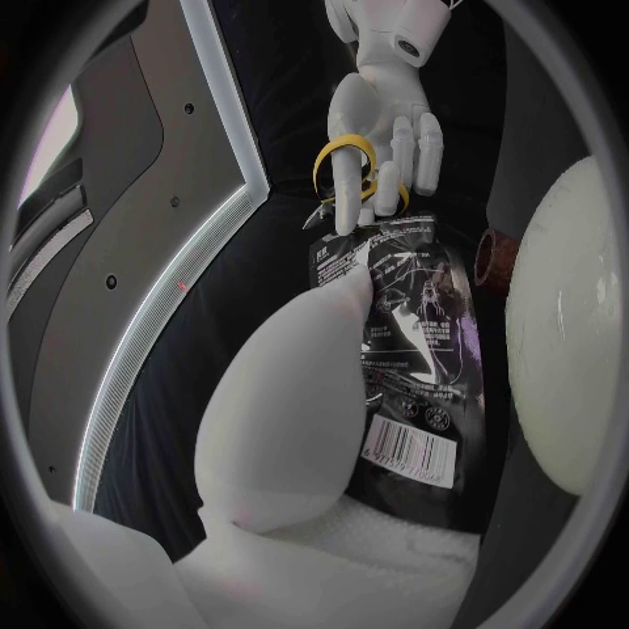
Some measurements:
Question: Work out whether the spot at x=202, y=160 or the spot at x=265, y=215 is the more distant one.
Answer: The spot at x=265, y=215.

Question: Work out whether the spot at x=241, y=152 or the spot at x=163, y=368 is the more distant one.
Answer: The spot at x=241, y=152.

Question: Under 300 cm from the camera, the spot at x=292, y=220?
Answer: Yes.

